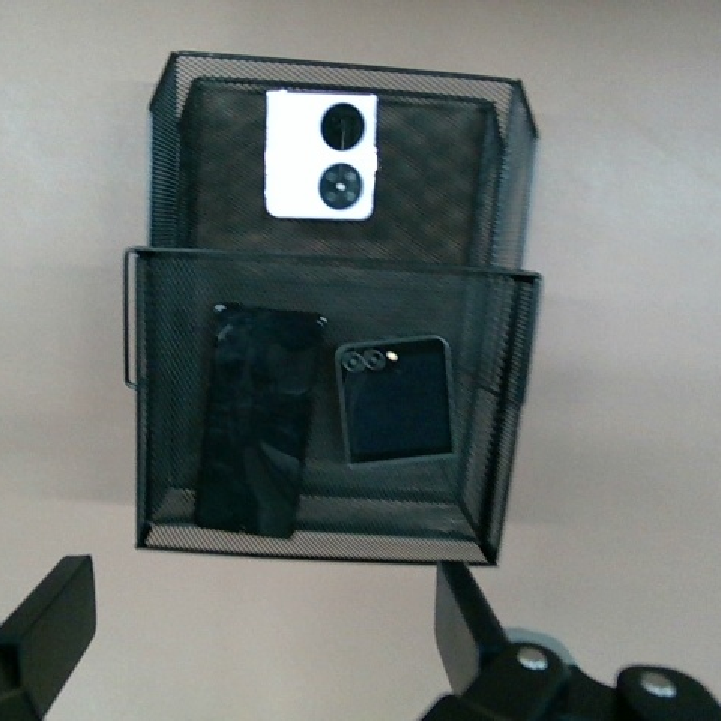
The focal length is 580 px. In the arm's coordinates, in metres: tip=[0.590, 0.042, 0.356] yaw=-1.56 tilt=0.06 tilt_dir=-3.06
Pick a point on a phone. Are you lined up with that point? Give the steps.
Phone: at (266, 349)
Where the gripper would land: (287, 395)
Gap right in the picture ≈ -0.013 m
Gap up in the picture ≈ 0.030 m
Picture right, in the arm's axes = (cos(yaw), sin(yaw)) = (cos(-1.56), sin(-1.56)) = (0.011, -1.000)
Picture up, in the arm's axes = (-sin(yaw), cos(yaw)) = (1.000, 0.011)
Move = gap right × picture right + gap up × picture up = -0.013 × (0.011, -1.000) + 0.030 × (1.000, 0.011) = (0.030, 0.013) m
Goal = tip + move = (0.590, 0.042) + (0.030, 0.013) = (0.620, 0.055) m
Length of the move = √(0.030² + 0.013²) = 0.033 m
Lined up (within 0.02 m)? 0.033 ≥ 0.02, so no
